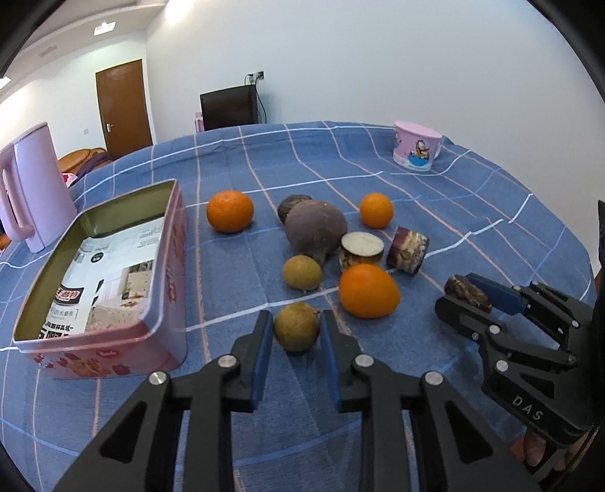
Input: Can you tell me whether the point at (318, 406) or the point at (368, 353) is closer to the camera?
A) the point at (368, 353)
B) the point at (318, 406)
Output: B
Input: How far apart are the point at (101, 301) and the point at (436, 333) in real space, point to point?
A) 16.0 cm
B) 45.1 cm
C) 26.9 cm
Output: C
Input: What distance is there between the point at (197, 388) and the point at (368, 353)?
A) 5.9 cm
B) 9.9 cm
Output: B
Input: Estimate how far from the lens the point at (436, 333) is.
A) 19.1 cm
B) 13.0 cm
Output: B
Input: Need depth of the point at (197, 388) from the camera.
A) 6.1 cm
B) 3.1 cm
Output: A
